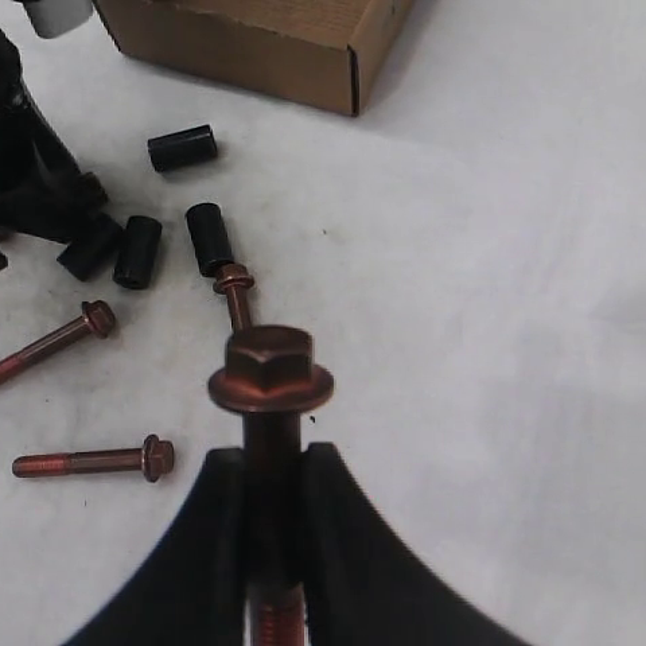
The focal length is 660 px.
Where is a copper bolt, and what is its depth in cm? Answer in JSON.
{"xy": [271, 370], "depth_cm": 9.5}
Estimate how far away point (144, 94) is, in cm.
33.8
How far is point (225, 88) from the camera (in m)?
0.34
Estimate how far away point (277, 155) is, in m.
0.32
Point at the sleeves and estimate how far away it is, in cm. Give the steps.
Position in the image: (183, 147)
Edge pixels: (149, 158), (214, 141)
Apparent span = sqrt((214 - 149)^2 + (158 - 141)^2) = 67 px
Real span ≈ 3.2 cm
Distance = focal length * real span / apparent span = 660 * 3.2 / 67 = 31.5 cm
